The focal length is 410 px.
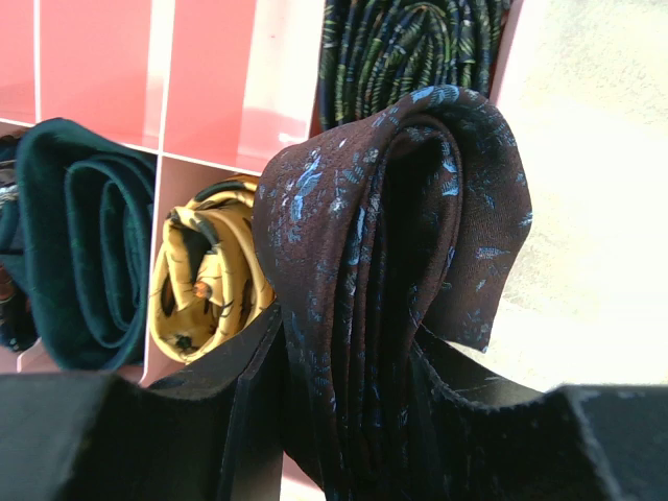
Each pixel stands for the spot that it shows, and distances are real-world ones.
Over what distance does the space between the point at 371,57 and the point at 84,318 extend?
18.2cm

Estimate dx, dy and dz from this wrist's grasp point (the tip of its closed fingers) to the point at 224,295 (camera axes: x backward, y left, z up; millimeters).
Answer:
(-7, 43, 3)

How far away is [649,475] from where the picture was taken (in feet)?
0.097

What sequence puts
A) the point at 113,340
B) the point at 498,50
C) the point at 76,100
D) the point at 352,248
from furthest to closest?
the point at 113,340
the point at 76,100
the point at 498,50
the point at 352,248

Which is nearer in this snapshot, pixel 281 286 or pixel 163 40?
pixel 281 286

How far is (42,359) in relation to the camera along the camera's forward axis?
199 mm

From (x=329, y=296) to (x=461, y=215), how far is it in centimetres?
4.1

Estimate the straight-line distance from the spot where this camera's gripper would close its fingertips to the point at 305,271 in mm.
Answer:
73

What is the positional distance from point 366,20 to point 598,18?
0.375 feet

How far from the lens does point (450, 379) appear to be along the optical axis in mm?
77

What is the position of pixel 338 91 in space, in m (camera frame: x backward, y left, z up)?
(-0.137, 0.001, 0.056)

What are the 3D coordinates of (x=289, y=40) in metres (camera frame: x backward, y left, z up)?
(-0.204, 0.026, 0.108)

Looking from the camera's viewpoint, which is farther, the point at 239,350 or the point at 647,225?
the point at 647,225

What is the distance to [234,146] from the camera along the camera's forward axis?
217 mm

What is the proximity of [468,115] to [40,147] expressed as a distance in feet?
0.545

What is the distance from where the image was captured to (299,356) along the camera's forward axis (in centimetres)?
8.2

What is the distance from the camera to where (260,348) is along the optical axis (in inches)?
3.55

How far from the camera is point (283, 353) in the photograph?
0.097m

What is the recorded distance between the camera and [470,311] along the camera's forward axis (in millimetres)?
106

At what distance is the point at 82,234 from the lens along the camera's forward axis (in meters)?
0.191

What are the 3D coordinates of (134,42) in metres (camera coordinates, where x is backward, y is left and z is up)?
(-0.201, 0.103, 0.107)

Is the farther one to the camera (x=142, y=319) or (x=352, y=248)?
(x=142, y=319)

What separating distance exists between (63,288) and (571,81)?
0.252 m

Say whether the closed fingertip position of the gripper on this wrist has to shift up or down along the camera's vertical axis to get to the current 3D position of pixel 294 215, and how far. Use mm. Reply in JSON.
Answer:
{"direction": "up", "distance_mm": 26}

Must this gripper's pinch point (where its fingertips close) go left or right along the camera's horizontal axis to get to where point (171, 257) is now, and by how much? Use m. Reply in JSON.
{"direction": "left", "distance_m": 0.068}

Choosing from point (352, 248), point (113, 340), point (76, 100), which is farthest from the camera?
point (113, 340)

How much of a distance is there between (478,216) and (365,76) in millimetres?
68
